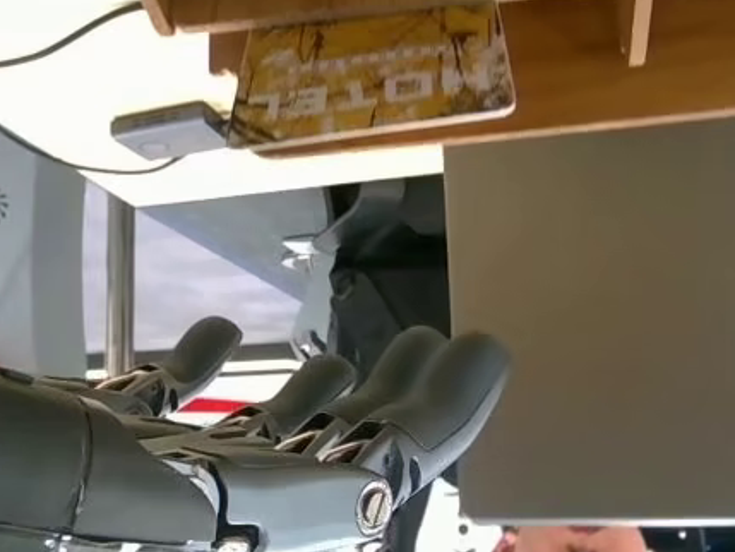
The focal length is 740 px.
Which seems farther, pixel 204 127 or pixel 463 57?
pixel 204 127

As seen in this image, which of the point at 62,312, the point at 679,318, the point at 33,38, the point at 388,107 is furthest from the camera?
the point at 62,312

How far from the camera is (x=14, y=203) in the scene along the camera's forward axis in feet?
4.545

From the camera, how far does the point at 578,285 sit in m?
0.315

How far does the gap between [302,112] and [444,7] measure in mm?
41

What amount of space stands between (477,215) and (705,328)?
0.105 metres

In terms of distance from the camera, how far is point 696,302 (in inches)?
11.95

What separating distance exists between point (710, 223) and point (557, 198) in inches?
2.49

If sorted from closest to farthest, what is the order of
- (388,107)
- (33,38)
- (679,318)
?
(388,107), (679,318), (33,38)

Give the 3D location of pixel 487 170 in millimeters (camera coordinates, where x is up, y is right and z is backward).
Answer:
(50, 56, -351)

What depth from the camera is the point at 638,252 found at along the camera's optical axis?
0.318 meters

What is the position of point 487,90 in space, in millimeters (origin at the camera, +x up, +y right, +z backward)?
(34, 22, -137)

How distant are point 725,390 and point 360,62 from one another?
21.0 cm

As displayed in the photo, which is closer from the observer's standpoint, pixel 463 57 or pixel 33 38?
pixel 463 57

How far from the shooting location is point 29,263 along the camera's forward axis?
134.6cm

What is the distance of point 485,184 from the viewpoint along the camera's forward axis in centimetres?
34.7

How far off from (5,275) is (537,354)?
4.235 feet

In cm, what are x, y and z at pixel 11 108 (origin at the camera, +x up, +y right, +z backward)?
(10.8, -23.1, -46.3)

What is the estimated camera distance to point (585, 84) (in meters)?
0.178

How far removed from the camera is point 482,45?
0.146m

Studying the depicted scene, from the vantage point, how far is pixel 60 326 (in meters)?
1.398
